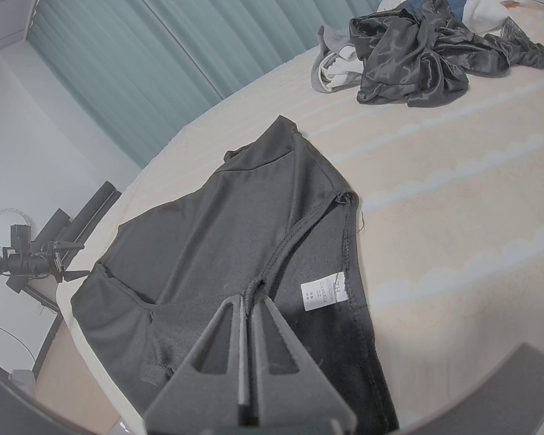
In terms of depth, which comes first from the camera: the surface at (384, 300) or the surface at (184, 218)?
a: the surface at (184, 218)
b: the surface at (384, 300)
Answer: b
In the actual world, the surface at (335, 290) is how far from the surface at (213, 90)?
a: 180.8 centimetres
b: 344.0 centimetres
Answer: a
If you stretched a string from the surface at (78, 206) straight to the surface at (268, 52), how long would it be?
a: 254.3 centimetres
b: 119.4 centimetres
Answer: a
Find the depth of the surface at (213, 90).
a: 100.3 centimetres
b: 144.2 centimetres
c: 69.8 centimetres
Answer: b
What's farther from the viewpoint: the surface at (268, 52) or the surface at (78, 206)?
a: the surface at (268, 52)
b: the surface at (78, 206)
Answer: b
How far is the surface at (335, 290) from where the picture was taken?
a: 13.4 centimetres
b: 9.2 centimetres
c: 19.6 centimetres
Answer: a
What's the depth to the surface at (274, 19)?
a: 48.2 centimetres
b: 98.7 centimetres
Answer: b
